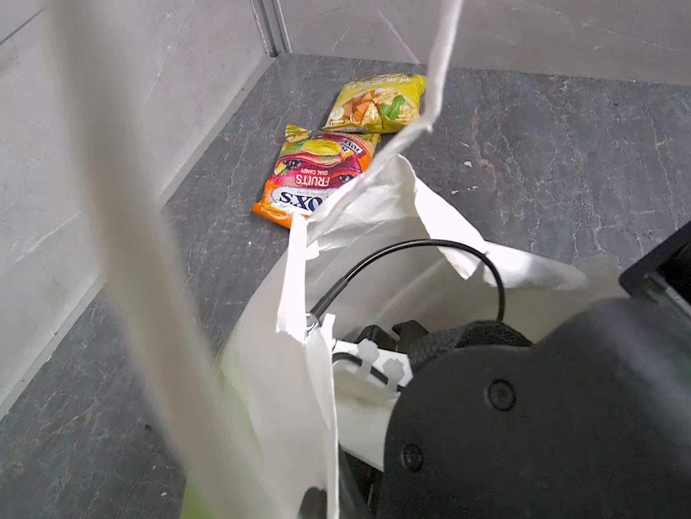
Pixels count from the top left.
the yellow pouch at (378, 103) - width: 11.0 cm
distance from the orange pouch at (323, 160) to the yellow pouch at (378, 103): 10.1 cm
